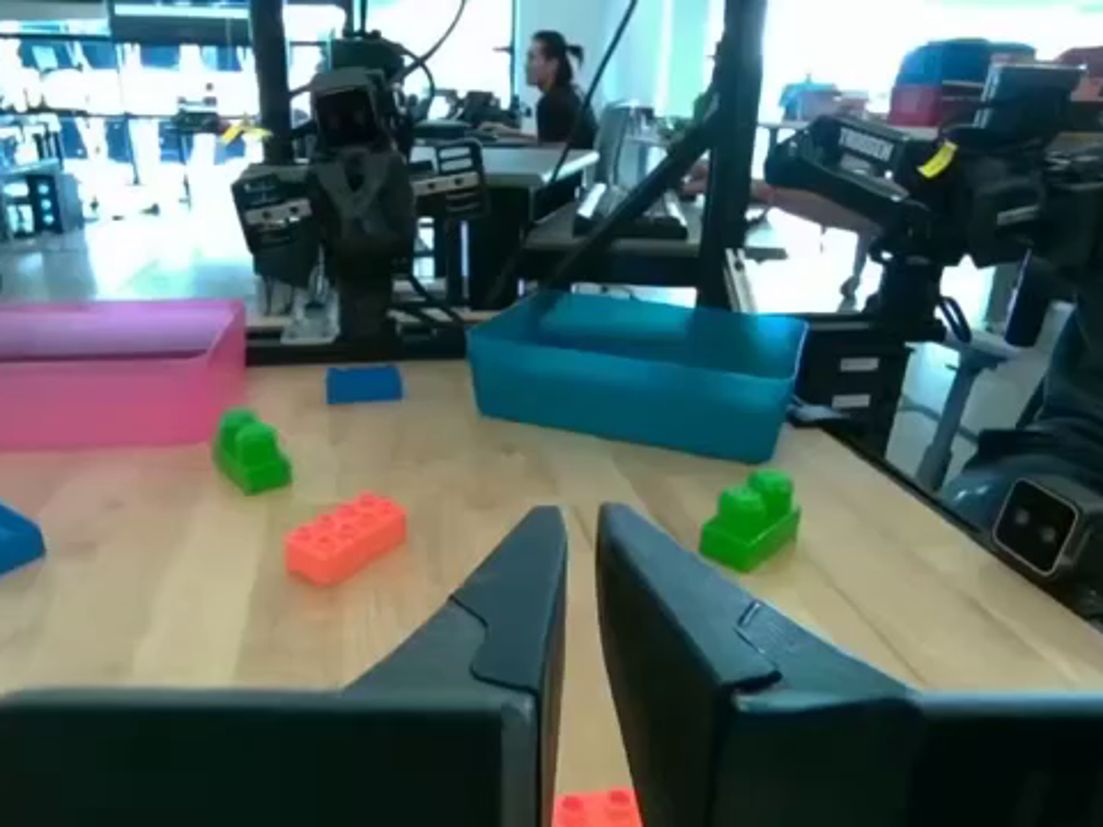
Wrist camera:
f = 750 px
Can you estimate how long the orange block seen at <355, 531> is? Tell me briefly.
=> It comes to about 0.069 m.
Quick check: the orange block seen at <355, 531> wider than 0.06 m? True or false?
=> False.
how far is the green block seen at <754, 524> from the pink tray seen at <3, 377> in real life
Tell me briefly.
=> It's about 0.502 m.
